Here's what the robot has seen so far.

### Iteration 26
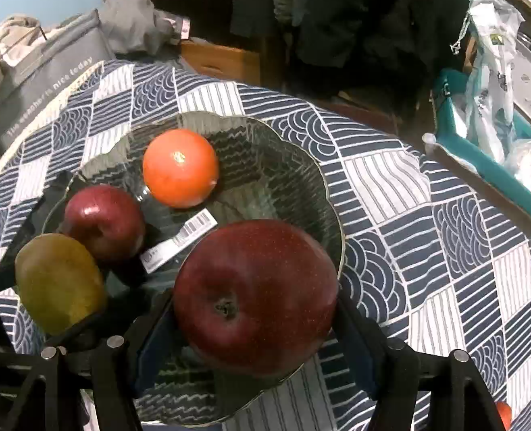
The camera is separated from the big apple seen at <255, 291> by 8.3 centimeters.

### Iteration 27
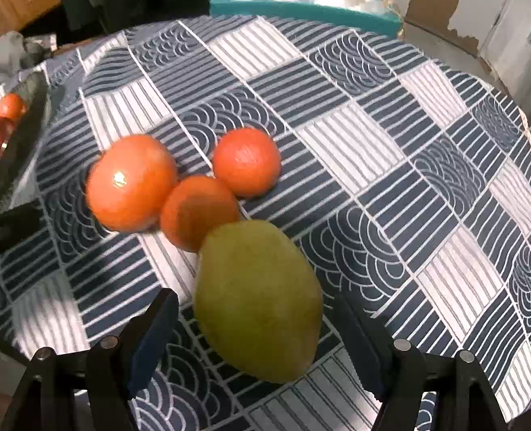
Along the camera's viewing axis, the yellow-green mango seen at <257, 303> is 8.8 centimeters out.
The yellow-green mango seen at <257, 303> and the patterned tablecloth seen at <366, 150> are 16.1 centimeters apart.
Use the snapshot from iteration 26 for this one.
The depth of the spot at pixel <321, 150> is 22.2 centimeters.
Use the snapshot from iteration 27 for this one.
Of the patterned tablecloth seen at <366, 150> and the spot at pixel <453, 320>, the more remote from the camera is the patterned tablecloth seen at <366, 150>.
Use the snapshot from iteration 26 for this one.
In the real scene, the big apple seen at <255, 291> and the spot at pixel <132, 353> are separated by 4.8 centimeters, point to point.
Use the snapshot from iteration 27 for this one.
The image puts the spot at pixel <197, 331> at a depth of 13.3 centimeters.
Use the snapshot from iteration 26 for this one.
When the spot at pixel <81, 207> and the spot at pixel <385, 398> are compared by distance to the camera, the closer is the spot at pixel <385, 398>.
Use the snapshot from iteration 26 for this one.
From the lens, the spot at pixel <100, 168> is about 21.3 centimeters away.
